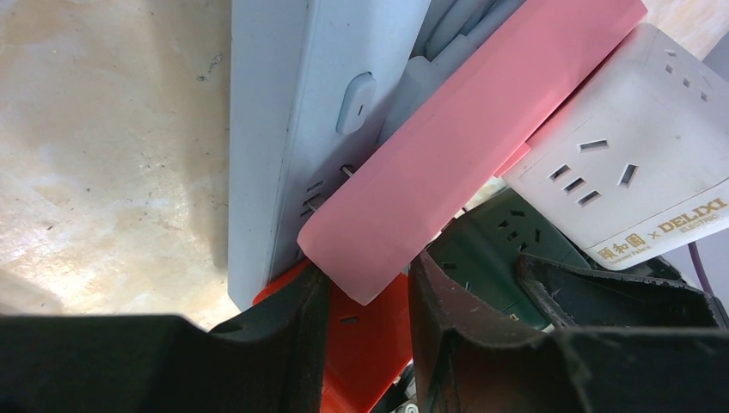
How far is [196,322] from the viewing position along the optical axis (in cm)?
21.4

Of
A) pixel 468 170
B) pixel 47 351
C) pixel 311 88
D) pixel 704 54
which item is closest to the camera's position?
pixel 47 351

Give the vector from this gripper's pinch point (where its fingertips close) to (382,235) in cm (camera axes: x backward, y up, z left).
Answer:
(3.2, 1.0, -0.4)

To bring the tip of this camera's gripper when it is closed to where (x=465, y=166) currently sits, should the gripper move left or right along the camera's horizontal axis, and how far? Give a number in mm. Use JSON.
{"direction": "right", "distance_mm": 29}

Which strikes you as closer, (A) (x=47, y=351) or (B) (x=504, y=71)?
(A) (x=47, y=351)

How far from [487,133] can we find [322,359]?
0.09m

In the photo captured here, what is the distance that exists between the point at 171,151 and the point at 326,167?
0.178 ft

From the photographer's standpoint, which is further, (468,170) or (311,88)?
(468,170)

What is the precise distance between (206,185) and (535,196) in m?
0.12

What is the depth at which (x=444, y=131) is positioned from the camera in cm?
11.2

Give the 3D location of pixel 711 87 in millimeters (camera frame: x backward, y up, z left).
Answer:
(-105, 34, -97)

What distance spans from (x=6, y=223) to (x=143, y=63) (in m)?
0.07

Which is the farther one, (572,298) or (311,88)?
(572,298)

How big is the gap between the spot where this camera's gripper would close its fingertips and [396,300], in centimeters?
2.4

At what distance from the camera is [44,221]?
0.12m

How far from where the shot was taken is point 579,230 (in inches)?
5.08

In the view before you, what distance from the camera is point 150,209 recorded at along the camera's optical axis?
0.14 meters

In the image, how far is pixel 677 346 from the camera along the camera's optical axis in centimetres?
3.3

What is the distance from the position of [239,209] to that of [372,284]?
5.9cm

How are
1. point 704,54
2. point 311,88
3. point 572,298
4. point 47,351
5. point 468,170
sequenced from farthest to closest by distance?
point 704,54
point 572,298
point 468,170
point 311,88
point 47,351

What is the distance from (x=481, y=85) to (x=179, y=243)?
0.447 feet

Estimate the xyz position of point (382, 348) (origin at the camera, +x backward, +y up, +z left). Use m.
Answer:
(-0.145, -0.056, -0.005)

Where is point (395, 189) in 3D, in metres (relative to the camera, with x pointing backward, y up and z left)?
(-0.115, 0.005, -0.007)

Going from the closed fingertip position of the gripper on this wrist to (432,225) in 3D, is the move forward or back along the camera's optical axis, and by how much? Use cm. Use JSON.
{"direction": "back", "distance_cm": 3.2}

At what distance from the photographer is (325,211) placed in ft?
0.38

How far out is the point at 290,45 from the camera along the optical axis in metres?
0.08

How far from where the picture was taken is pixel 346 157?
0.13 m
